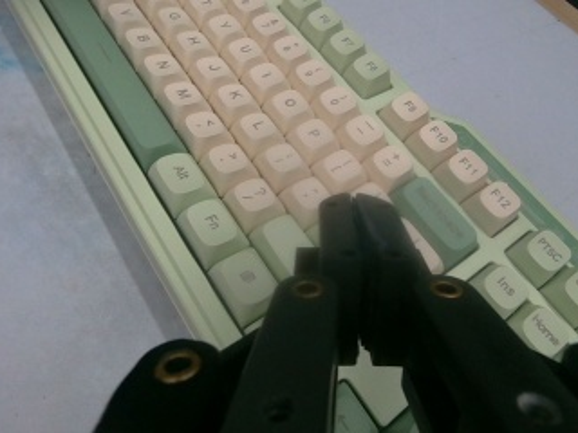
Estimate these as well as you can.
the Shift key at 441,224 real-world length (inches) = 1.4
3D distance between the Shift key at 441,224 and the green space bar at 150,136 (inches) = 4.6
